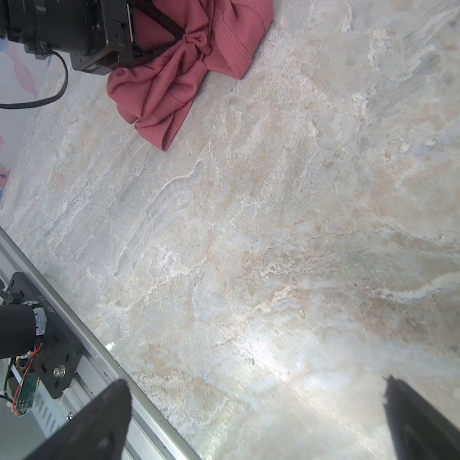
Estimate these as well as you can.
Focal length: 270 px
What's the horizontal offset of the cloth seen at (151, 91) from the tool tip in this view?
=> 110mm to the left
I'm the arm. In my wrist camera, how far is the cloth above or below where I'm pointing?
=> 91mm up
depth from camera for the cloth
=> 287mm
